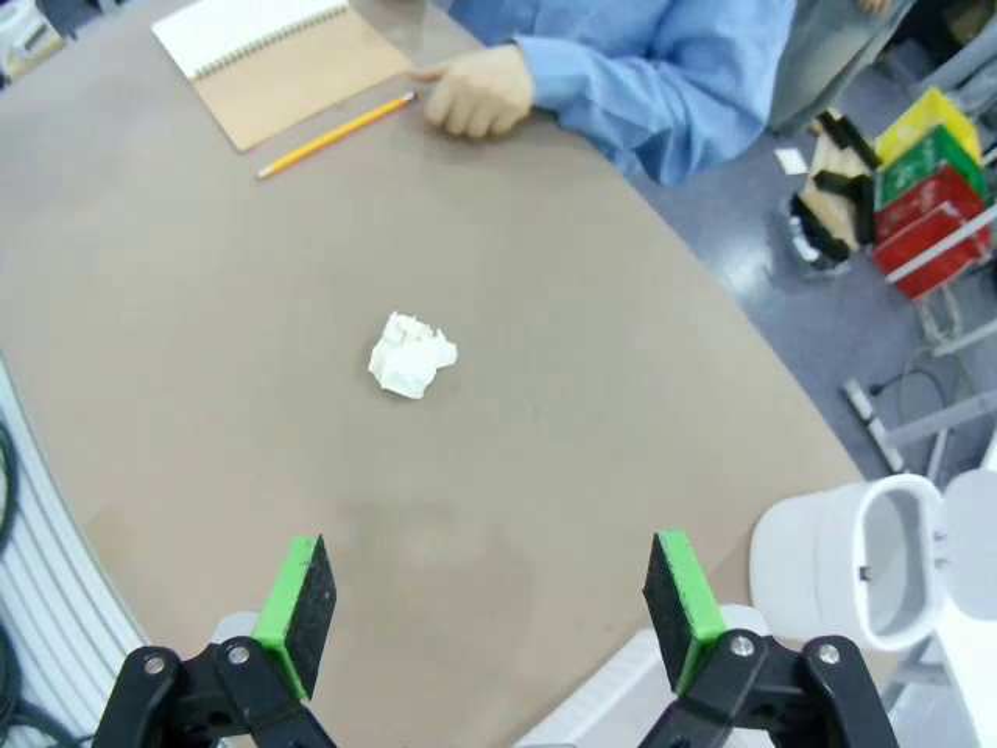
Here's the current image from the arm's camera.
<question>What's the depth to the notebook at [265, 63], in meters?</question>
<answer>That's 0.51 meters.</answer>
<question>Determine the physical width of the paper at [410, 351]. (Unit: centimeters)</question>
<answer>My estimate is 5 centimeters.</answer>
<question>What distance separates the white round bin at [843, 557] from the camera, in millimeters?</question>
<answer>I'd say 335 millimeters.</answer>
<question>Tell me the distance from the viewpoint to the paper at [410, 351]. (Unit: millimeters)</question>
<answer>423 millimeters.</answer>
